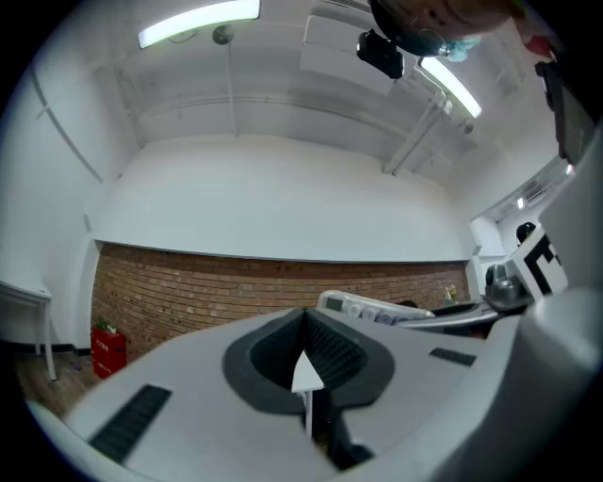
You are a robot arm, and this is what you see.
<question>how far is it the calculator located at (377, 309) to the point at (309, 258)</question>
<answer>3.2 ft</answer>
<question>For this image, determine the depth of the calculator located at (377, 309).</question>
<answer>0.5 ft</answer>
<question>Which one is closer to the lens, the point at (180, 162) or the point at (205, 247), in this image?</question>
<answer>The point at (205, 247)</answer>
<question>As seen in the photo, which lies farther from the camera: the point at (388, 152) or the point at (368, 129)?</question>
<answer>The point at (388, 152)</answer>
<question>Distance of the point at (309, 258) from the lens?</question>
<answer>3.6 ft</answer>
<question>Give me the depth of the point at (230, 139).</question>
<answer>4.9 ft</answer>
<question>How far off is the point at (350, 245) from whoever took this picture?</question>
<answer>4.0 ft</answer>
